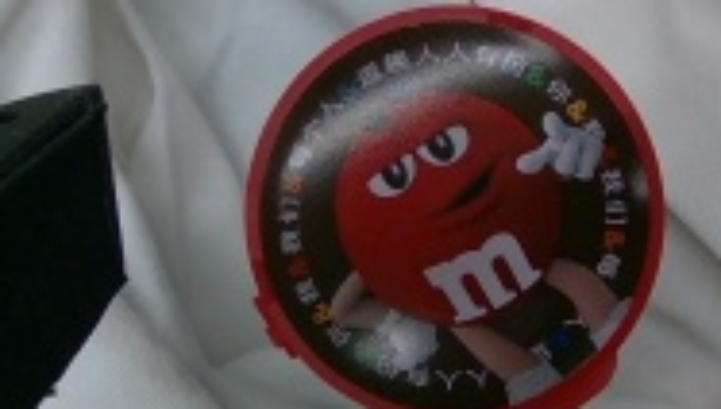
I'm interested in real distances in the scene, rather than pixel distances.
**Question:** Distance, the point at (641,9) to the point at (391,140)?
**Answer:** 95 mm

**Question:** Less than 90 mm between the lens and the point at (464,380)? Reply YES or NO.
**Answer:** NO

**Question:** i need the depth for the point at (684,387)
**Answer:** 187 mm

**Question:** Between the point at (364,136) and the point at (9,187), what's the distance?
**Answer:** 59 mm

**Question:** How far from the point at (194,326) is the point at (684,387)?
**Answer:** 112 mm

